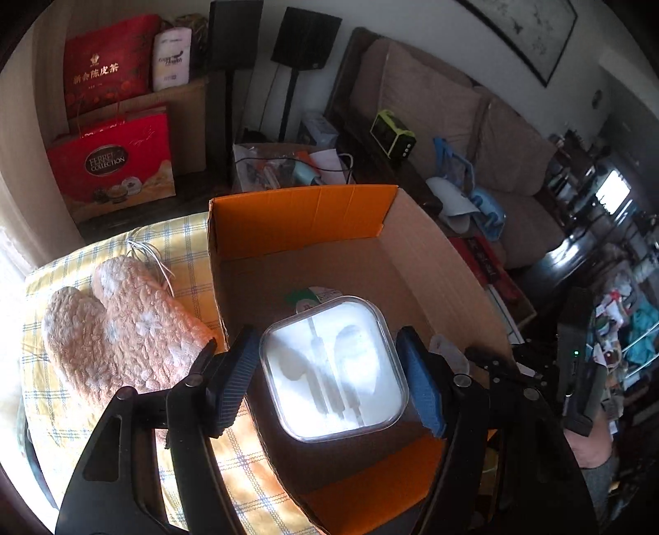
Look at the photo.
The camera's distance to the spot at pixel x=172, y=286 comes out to 25.7 centimeters.
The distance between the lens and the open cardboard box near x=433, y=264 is 31.1 centimeters.
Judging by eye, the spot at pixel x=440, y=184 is 80.2 centimeters from the camera.
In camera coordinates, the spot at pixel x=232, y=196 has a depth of 23.1 centimeters.
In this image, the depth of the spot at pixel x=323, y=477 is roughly 18.0 centimeters.
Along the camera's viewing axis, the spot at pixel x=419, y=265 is 32.9 centimeters out.
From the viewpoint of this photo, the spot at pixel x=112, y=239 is 25.8 centimeters away.
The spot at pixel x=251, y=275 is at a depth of 29.1 centimeters.
